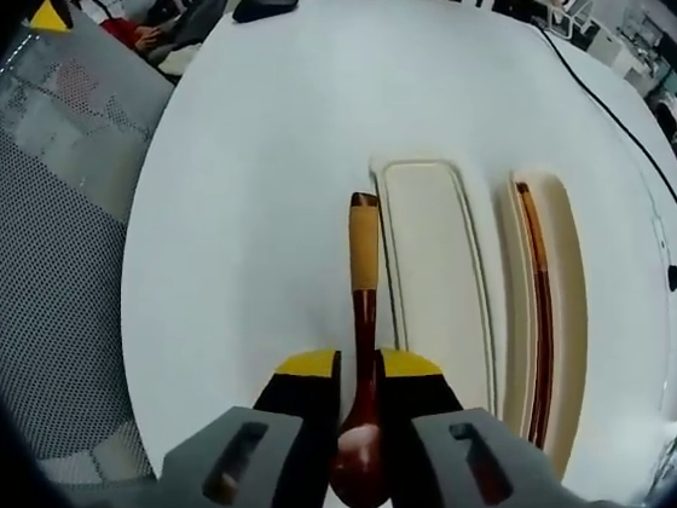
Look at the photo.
Which is nearest the camera out of the spot at pixel (484, 56) and the cream cutlery case at (435, 281)?
(A) the cream cutlery case at (435, 281)
(B) the spot at pixel (484, 56)
(A) the cream cutlery case at (435, 281)
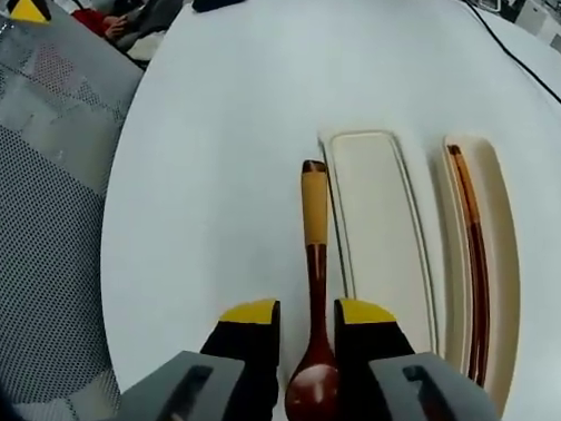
Which is nearest the camera out of the dark wooden spoon at (315, 214) and the spot at pixel (147, 108)?
(A) the spot at pixel (147, 108)
(B) the dark wooden spoon at (315, 214)
(B) the dark wooden spoon at (315, 214)
